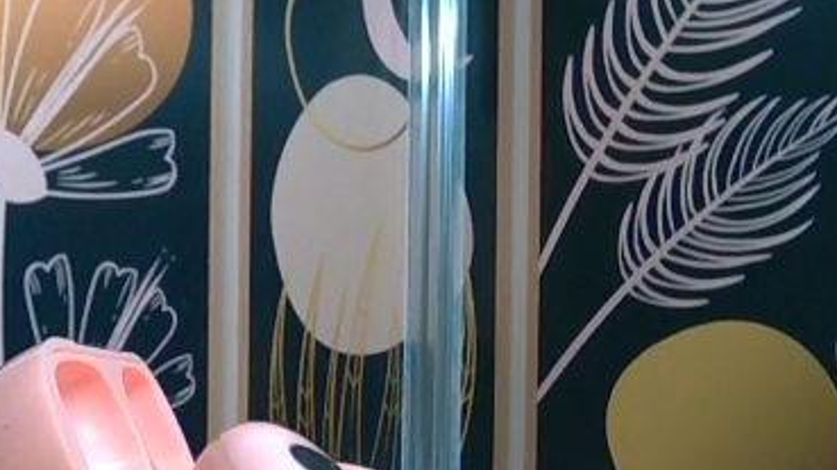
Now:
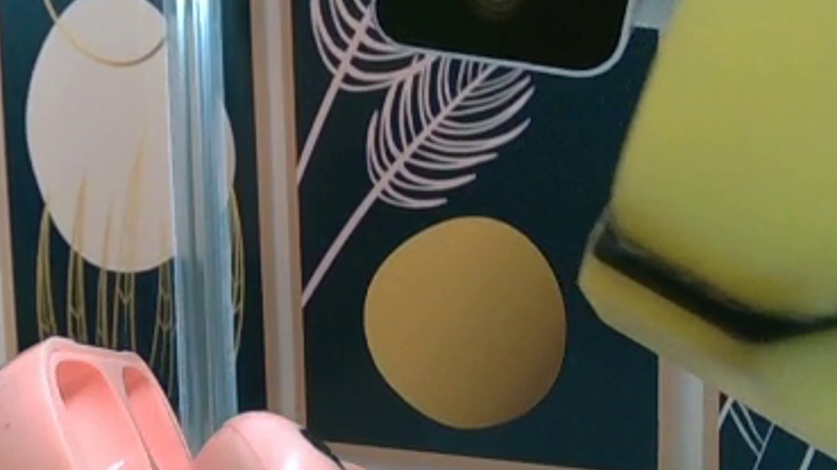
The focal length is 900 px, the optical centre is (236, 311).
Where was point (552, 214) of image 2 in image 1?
[835, 322]
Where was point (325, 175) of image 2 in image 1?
[570, 268]
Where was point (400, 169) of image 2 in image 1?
[655, 265]
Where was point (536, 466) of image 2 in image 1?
out of view
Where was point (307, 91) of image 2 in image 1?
[554, 182]
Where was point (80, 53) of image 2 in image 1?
[325, 138]
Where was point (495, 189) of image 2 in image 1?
[768, 292]
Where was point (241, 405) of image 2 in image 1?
out of view
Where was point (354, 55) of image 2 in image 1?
[609, 144]
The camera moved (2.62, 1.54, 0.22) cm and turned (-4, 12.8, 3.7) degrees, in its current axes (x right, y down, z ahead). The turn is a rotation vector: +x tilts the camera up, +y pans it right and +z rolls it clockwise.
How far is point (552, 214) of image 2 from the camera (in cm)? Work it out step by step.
In image 1: (835, 322)
Lens distortion: too large to triangulate
Estimated depth ≈ 71.2 cm
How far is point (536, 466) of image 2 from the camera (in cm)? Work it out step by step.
In image 1: out of view, so can't triangulate
Estimated depth ≈ 73.8 cm
